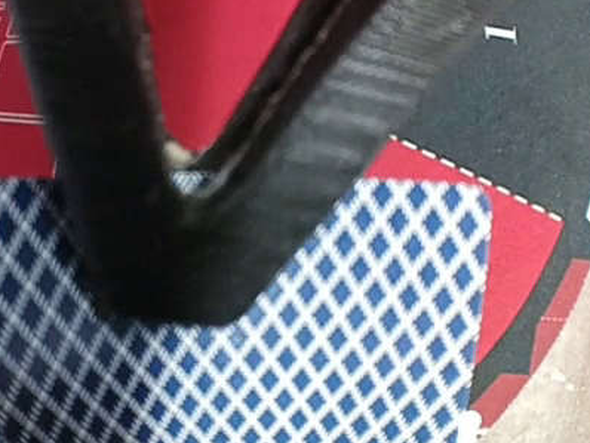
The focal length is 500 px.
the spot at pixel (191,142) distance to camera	18 cm
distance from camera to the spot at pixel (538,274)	16 cm
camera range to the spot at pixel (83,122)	4 cm
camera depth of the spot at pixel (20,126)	18 cm
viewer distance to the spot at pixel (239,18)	18 cm
